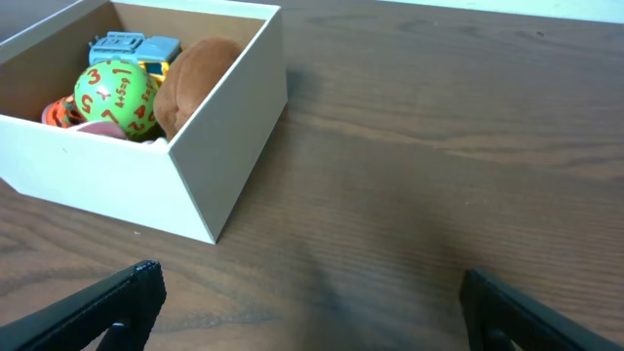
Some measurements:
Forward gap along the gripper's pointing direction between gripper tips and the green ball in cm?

about 18.8 centimetres

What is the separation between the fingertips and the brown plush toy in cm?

about 21.0 centimetres

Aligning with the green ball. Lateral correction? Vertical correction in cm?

left 15.8 centimetres / up 3.0 centimetres

